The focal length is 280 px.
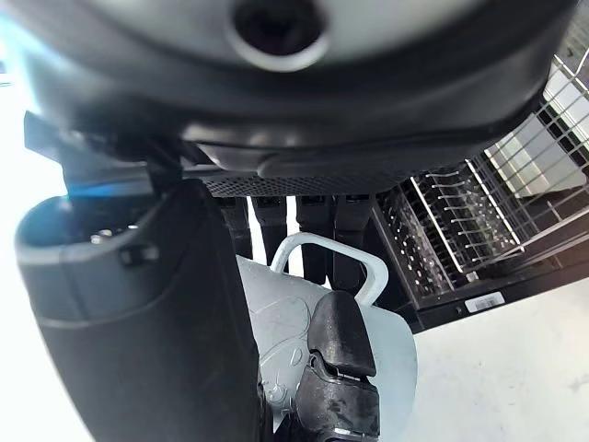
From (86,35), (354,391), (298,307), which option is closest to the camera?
(86,35)

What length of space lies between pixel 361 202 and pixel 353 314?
4.8 centimetres

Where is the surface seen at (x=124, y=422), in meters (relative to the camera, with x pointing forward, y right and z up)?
(0.048, -0.029, -0.033)

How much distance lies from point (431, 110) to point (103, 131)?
0.057m

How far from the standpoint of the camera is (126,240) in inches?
1.64

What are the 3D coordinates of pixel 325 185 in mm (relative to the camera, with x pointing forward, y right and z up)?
(89, 10, 15)

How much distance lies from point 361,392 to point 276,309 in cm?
4.0

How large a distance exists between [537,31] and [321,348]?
0.086 metres

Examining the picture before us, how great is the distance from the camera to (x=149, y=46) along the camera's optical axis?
36mm

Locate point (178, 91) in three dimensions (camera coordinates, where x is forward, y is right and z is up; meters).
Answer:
(0.042, -0.017, 0.021)

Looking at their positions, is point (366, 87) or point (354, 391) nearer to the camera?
point (366, 87)

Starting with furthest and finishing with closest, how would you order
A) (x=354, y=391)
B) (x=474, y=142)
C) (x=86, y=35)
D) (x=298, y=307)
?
(x=298, y=307), (x=354, y=391), (x=474, y=142), (x=86, y=35)

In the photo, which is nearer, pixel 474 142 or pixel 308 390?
pixel 474 142

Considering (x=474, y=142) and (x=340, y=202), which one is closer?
(x=474, y=142)

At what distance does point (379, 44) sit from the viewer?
40 millimetres

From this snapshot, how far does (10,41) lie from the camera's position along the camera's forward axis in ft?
0.127

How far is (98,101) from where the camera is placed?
0.139 feet

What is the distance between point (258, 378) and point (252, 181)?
0.056m

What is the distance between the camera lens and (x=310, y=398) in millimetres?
81

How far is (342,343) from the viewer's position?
0.087 metres

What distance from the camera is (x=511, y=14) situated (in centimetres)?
3.7

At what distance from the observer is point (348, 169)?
0.063 meters

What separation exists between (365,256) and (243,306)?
0.237 feet
